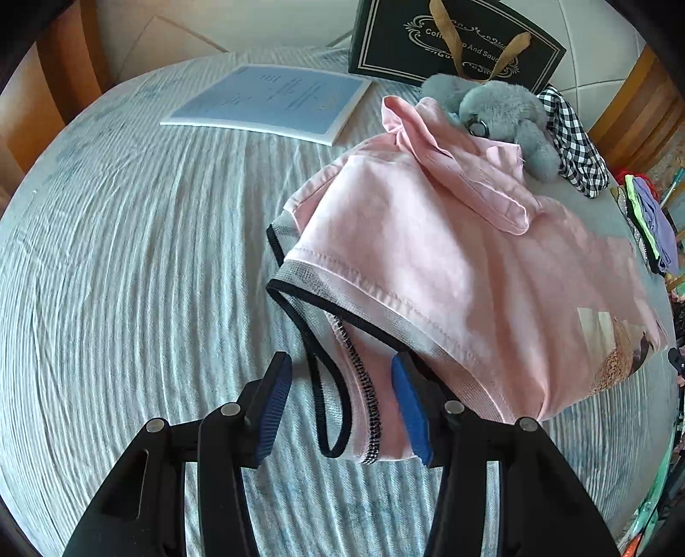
Of the two, the surface at (536, 251) and the surface at (185, 375), which is closest to the camera? Answer in JSON.
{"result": "surface at (185, 375)"}

How far back from the lens is the grey plush toy (m)? Answer in JSON.
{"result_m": 0.191}

At which pixel can you see the blue booklet, and how far away, in m? Answer in JSON.
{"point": [274, 98], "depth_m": 0.209}

Distance of the pale blue striped bedcover at (129, 256) from camera < 0.26 metres? Answer in JSON.
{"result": true}

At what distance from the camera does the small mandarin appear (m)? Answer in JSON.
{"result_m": null}

